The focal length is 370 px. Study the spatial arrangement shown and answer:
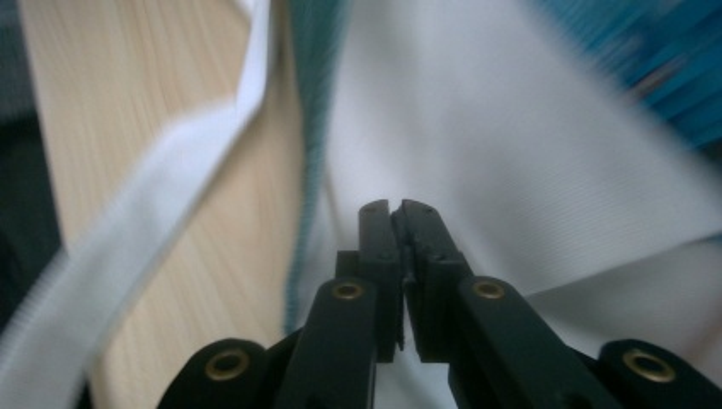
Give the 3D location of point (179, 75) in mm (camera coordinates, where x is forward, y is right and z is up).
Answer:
(185, -91, 64)

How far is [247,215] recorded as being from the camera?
6.60 inches

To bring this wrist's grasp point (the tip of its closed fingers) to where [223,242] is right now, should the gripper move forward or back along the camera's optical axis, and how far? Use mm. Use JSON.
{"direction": "forward", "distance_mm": 54}

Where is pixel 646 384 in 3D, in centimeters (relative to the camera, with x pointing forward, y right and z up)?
(5.1, 4.0, -2.5)

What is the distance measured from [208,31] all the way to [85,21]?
0.064m

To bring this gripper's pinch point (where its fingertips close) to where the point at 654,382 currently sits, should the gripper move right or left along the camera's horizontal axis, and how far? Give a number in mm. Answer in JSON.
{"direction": "right", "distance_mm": 32}

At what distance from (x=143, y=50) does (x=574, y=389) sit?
0.221 meters

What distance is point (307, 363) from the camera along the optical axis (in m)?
0.052

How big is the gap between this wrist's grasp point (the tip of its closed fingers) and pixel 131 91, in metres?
0.155

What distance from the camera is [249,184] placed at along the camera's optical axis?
0.559ft

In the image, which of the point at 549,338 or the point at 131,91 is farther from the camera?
the point at 131,91

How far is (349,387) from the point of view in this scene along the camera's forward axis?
0.159 ft

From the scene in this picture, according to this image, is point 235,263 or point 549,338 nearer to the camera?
point 549,338

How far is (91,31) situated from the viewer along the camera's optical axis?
18.8 cm

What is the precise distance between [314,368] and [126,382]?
15.6 centimetres

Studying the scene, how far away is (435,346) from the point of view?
0.252ft

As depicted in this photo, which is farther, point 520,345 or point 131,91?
point 131,91

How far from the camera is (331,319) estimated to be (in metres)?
0.062

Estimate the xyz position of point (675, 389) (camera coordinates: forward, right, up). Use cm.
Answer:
(5.0, 4.3, -2.5)

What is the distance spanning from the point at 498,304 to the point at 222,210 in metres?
0.137

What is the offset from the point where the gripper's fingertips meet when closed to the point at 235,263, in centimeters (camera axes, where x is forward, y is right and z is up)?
(5.2, -6.4, -2.0)

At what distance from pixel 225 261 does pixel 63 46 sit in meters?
0.140

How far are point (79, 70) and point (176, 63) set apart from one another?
0.049 metres

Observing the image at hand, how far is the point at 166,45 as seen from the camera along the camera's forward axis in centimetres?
18.7

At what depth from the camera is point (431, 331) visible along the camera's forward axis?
3.01 inches
